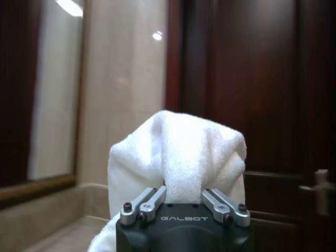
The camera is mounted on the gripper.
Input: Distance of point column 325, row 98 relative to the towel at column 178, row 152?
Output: Roughly 84.5 centimetres
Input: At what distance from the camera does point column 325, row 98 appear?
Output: Roughly 71.7 centimetres
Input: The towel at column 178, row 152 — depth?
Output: Roughly 18.6 centimetres
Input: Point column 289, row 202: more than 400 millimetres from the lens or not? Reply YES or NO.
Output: YES
